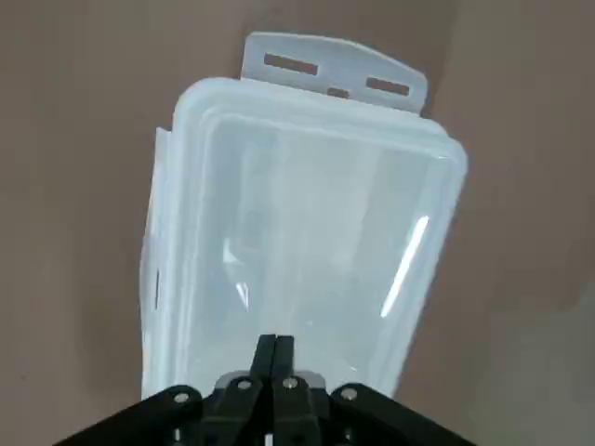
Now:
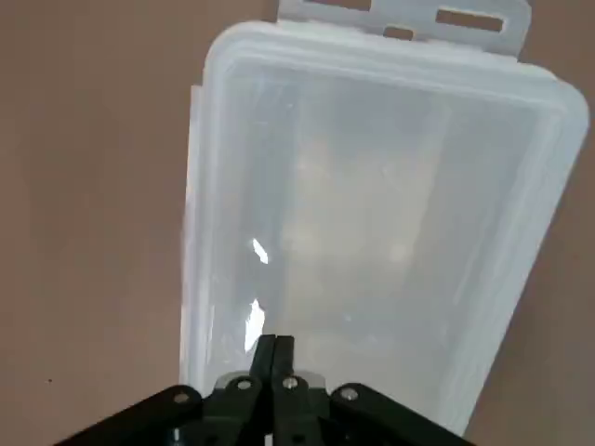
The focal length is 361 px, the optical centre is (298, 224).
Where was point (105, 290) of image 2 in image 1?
[83, 294]
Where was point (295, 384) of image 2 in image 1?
on the gripper
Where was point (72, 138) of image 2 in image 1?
[56, 156]
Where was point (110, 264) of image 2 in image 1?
[88, 270]
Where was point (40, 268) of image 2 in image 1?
[19, 274]
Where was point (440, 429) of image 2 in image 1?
on the gripper
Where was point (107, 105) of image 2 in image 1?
[89, 128]
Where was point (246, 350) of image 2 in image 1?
[215, 345]
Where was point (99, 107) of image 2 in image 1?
[82, 129]
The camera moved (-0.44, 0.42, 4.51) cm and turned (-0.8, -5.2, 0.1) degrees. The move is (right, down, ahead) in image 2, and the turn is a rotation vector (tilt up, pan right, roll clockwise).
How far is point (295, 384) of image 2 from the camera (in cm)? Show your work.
In image 1: it moves with the camera, so can't triangulate
Estimated depth ≈ 10.7 cm
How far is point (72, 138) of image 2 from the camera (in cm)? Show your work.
In image 1: (56, 156)
Lens distortion: small
Corrected for the turn = (56, 156) rotated by (0.8, 5.2, -0.1) degrees = (100, 155)
Parallax in x = 100 - 72 = 28 px
Pixels from centre = 100 - 298 = -198 px
Depth = (focal length × move right - pixels from centre × move ahead) / parallax = (361 × (-0.44) - (-198) × 4.51) / 28 = (-158.84 - (-892.98)) / 28 = 734.14 / 28 = 26.2 cm
